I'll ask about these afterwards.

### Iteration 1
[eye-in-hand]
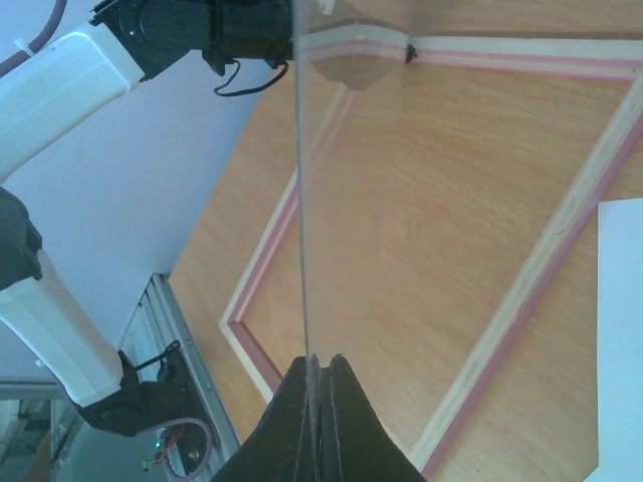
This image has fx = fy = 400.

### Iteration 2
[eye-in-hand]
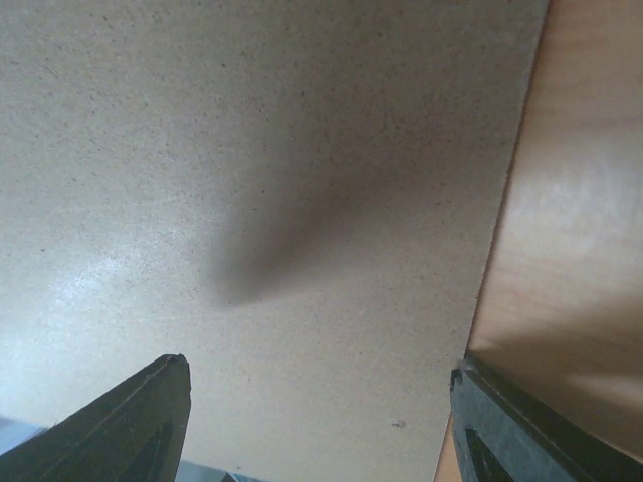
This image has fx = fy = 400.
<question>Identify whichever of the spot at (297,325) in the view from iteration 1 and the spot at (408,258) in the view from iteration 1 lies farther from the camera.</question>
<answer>the spot at (297,325) in the view from iteration 1</answer>
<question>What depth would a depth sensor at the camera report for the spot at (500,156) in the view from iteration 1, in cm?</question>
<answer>about 34.3 cm</answer>
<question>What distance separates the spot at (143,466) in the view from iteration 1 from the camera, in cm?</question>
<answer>about 62.3 cm</answer>
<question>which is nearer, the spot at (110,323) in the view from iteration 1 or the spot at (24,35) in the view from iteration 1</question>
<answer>the spot at (24,35) in the view from iteration 1</answer>
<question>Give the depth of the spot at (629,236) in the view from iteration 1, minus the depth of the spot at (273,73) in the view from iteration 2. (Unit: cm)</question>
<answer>19.1 cm</answer>
